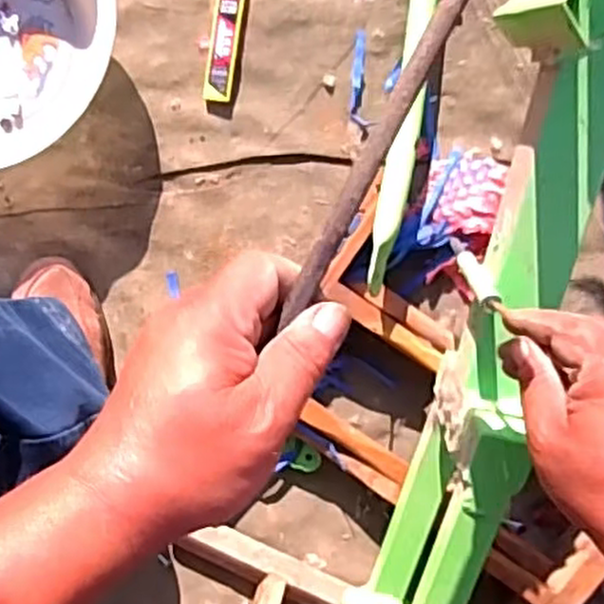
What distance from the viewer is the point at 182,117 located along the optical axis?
69.5 cm

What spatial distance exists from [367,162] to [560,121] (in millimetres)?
218

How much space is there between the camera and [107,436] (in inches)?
10.84

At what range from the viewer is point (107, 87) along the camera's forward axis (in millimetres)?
675

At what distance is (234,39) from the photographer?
2.241 feet

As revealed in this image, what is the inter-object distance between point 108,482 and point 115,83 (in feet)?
1.647

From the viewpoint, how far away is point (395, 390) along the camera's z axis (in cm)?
72.3

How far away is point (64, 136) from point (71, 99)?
0.034 metres

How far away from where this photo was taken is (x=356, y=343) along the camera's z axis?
2.343 ft

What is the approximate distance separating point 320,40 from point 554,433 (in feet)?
1.469

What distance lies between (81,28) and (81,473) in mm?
524

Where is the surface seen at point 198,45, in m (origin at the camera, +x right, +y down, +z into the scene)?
(-0.100, -0.232, 0.691)

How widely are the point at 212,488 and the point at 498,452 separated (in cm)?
27.0

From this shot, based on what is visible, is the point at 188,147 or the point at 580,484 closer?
the point at 580,484

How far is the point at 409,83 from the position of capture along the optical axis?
1.012 ft

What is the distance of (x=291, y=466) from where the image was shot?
711 mm

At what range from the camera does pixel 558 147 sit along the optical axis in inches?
19.13

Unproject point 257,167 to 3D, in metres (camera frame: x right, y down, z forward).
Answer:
(-0.046, -0.123, 0.705)

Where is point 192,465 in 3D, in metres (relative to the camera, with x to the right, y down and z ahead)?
(-0.042, 0.061, 0.268)
